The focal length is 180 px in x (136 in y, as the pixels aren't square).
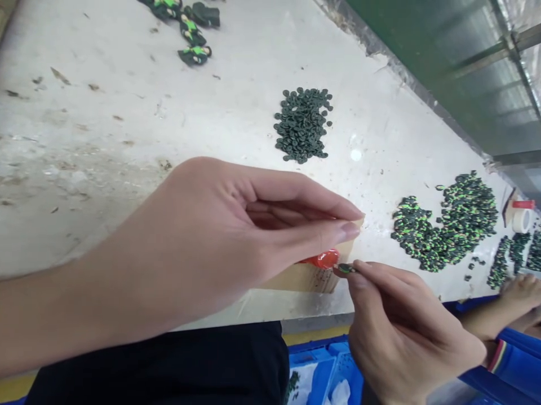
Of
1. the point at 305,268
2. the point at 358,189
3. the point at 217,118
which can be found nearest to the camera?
the point at 217,118

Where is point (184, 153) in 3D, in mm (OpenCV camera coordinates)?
(-63, -47, 125)

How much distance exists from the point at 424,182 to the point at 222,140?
0.336m

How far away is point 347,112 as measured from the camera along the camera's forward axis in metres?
0.207

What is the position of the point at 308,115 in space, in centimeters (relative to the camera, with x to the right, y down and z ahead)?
(3.5, -10.6, 16.6)

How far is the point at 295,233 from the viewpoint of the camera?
77 mm

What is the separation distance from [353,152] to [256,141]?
0.127m

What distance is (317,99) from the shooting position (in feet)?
0.592

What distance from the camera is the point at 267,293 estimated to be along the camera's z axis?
0.170 metres

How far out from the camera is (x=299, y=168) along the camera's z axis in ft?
0.594

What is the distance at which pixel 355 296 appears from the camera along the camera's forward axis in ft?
0.473

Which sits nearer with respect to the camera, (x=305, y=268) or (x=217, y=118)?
(x=217, y=118)

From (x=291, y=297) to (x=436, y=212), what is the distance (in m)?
0.332

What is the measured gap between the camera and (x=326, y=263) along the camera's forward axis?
158mm

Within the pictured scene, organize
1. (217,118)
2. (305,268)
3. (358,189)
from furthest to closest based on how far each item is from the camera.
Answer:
(358,189) > (305,268) > (217,118)

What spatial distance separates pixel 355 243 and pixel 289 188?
0.197 m

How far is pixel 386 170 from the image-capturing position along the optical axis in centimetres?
25.2

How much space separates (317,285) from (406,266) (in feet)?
0.629

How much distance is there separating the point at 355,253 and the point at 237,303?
0.157 metres

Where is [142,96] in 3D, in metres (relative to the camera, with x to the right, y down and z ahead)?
(-0.084, -0.092, 0.112)

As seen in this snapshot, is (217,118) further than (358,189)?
No

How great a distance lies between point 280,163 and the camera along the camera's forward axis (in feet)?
0.558
